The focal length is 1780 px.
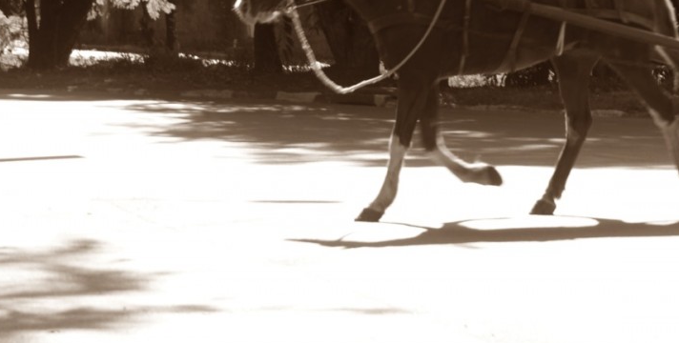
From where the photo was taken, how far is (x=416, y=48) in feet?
39.6

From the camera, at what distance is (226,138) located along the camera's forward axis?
62.9 ft

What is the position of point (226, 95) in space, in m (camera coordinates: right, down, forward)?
(-1.81, -1.22, 28.60)

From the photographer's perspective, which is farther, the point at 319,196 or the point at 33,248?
the point at 319,196

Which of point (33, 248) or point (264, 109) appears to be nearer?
point (33, 248)

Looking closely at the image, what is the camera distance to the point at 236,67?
34.0 metres

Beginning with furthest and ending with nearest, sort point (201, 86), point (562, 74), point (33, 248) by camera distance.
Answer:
1. point (201, 86)
2. point (562, 74)
3. point (33, 248)

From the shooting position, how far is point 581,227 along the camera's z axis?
1165 cm

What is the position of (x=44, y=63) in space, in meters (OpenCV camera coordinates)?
(-5.99, -2.20, 36.33)

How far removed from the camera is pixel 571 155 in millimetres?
12614

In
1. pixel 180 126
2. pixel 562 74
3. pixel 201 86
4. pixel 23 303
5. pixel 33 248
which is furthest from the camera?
pixel 201 86

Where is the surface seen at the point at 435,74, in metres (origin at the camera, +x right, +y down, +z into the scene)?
(0.65, -0.66, 12.13)

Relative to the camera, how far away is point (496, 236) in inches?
441

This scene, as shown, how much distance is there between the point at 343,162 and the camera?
639 inches

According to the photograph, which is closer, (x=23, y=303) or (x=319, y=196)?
(x=23, y=303)

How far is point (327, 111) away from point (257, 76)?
302 inches

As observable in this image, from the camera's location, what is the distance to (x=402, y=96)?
12.0 m

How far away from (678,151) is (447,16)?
2.00 metres

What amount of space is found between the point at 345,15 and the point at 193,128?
26.9 ft

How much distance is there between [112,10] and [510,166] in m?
40.2

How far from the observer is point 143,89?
29991 mm

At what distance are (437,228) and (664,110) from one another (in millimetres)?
2238

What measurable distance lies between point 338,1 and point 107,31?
3268cm
